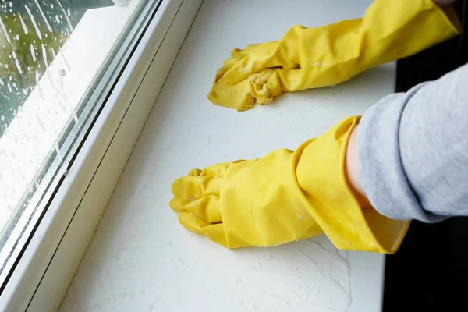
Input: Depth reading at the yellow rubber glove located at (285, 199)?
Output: It's roughly 73.8 cm from the lens.
